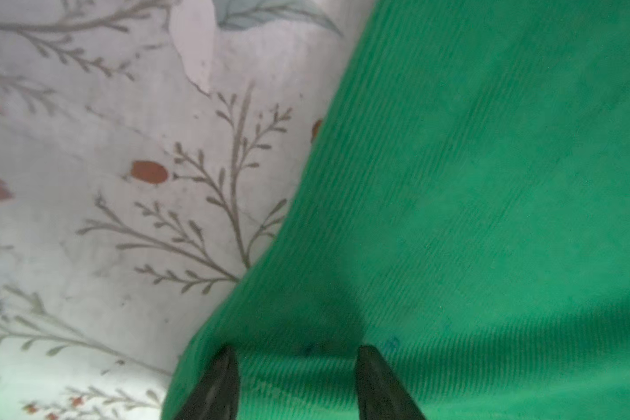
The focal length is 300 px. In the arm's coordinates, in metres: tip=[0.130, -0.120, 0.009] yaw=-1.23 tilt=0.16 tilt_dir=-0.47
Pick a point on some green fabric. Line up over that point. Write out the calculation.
Green fabric: pixel (515, 232)
Spot straight below the gripper: (300, 362)
Error right in the picture ~ 0.065 m
Error up in the picture ~ 0.040 m
Picture right, in the arm's axes = (cos(yaw), sin(yaw)) = (cos(-1.23), sin(-1.23)) = (0.334, -0.942)
Picture up, in the arm's axes = (-sin(yaw), cos(yaw)) = (0.942, 0.334)
Move = error right * picture right + error up * picture up = 0.065 * (0.334, -0.942) + 0.040 * (0.942, 0.334) = (0.059, -0.048) m
New position = tip + move = (0.130, -0.120) + (0.059, -0.048) = (0.189, -0.168) m
Distance to move = sqrt(0.059**2 + (-0.048)**2) = 0.076 m
Lined up before moving (within 0.02 m)? 0.076 >= 0.02, so no
